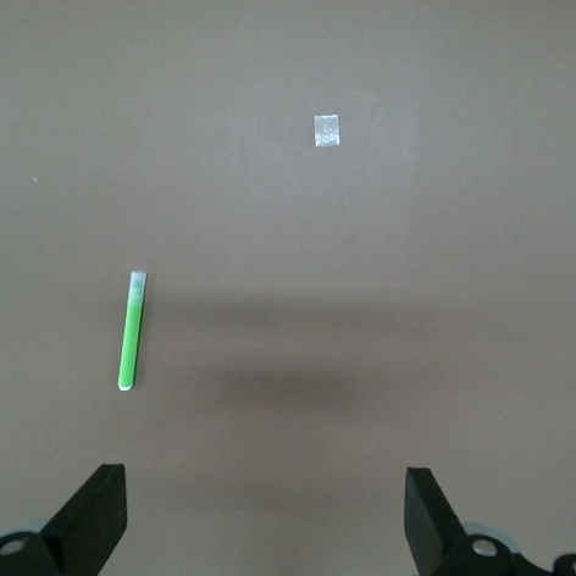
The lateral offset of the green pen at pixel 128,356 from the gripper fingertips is 17 cm left.
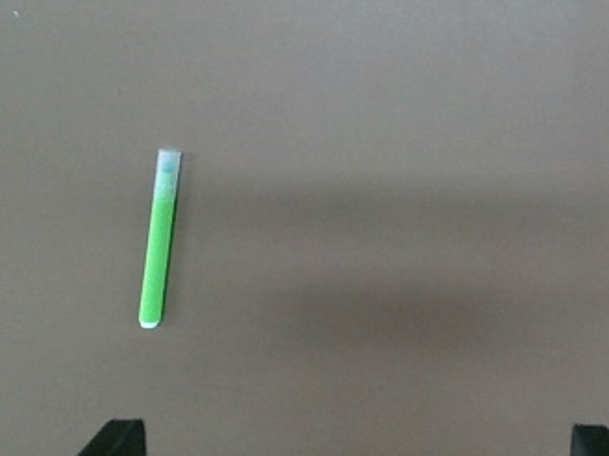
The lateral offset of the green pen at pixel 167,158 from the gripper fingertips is 16 cm left.
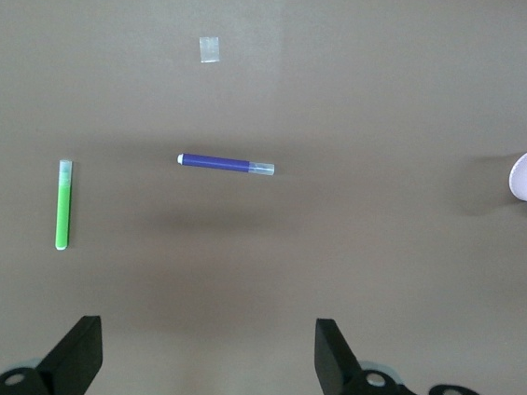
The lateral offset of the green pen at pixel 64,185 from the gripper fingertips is 22 cm left.
